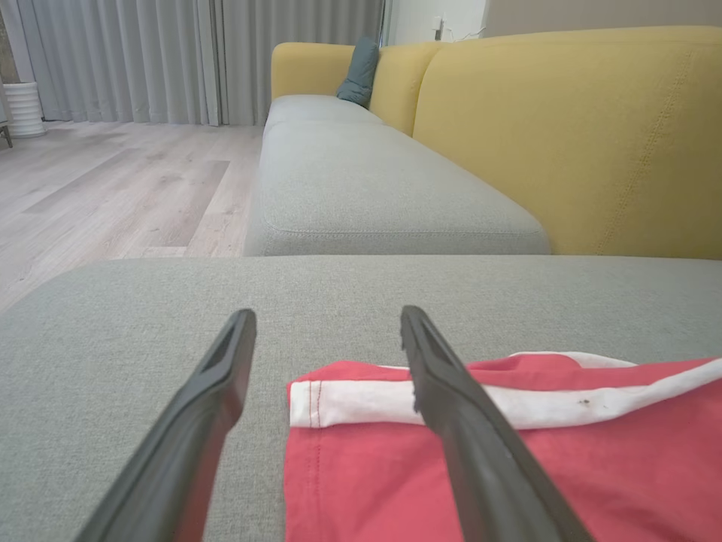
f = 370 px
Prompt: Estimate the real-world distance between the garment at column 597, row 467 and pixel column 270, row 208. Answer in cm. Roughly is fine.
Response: 59 cm.

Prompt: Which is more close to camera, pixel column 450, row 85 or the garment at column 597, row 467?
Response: The garment at column 597, row 467.

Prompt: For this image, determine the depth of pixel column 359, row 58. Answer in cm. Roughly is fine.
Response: 227 cm.

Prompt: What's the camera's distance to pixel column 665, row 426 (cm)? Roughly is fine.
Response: 22 cm.

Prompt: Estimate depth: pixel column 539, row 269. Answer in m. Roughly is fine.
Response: 0.46 m.

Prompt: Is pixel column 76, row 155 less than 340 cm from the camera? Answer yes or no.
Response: Yes.

